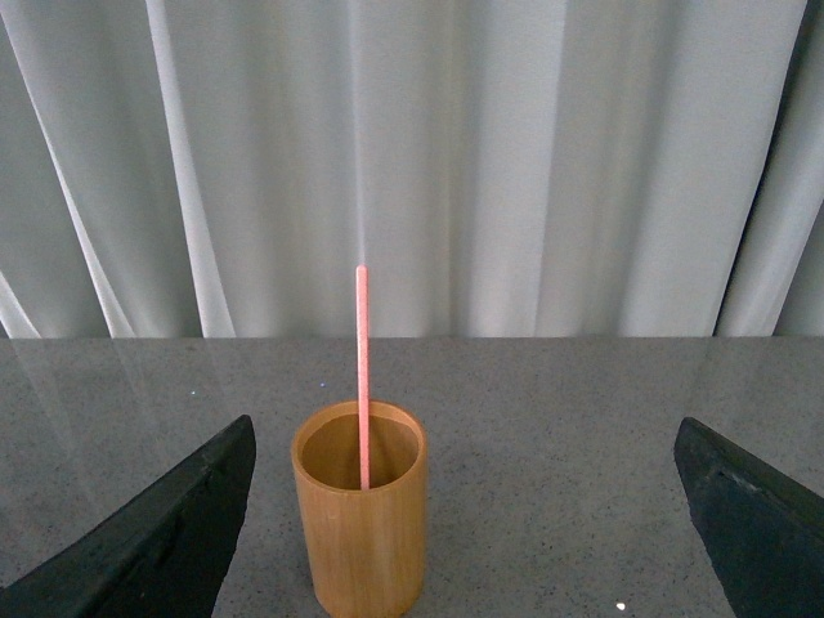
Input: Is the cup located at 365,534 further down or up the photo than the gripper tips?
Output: In the photo, the cup located at 365,534 appears further down.
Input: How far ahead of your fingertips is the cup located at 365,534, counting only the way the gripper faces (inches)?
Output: Roughly 4.5 in ahead of the tips.
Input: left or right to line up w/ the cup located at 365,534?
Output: That's left.
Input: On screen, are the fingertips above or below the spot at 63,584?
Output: In the shot, the fingertips are above the spot at 63,584.
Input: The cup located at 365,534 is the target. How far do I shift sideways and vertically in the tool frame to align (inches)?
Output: Move 1.4 in left and 7.3 in down.
